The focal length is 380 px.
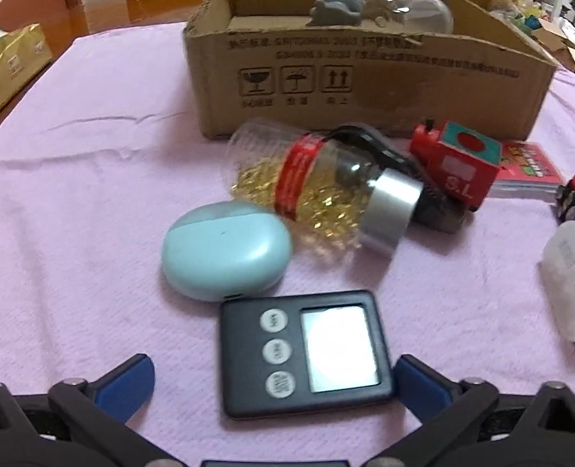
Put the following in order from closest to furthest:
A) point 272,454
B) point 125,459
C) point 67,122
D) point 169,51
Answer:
point 125,459
point 272,454
point 67,122
point 169,51

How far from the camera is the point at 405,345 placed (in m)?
0.156

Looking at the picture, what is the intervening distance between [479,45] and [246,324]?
0.212 m

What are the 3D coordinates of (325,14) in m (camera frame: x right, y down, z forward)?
(0.036, -0.199, 0.298)

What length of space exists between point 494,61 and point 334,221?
0.525 feet

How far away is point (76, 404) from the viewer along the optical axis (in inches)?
2.95

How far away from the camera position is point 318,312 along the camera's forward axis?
0.506 feet

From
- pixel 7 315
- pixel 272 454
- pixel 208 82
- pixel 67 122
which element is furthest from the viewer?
pixel 67 122

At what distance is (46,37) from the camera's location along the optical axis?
1.453 feet

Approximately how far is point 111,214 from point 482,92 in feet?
0.817

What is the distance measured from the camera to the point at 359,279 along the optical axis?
0.178 meters

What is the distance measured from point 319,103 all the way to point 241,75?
52 millimetres

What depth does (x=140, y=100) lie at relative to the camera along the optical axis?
11.00 inches

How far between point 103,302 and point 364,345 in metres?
0.122

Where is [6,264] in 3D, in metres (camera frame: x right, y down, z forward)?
(-0.163, 0.014, 0.175)

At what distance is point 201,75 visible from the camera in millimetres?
204

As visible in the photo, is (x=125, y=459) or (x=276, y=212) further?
(x=276, y=212)

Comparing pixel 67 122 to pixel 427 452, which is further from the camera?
pixel 67 122

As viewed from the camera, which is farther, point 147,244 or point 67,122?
point 67,122

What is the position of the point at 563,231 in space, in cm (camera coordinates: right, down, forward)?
(14.7, -0.5, 16.2)

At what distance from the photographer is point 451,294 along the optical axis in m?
0.173

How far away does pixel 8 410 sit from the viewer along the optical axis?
6.3 centimetres

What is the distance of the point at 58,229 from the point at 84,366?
9.1cm
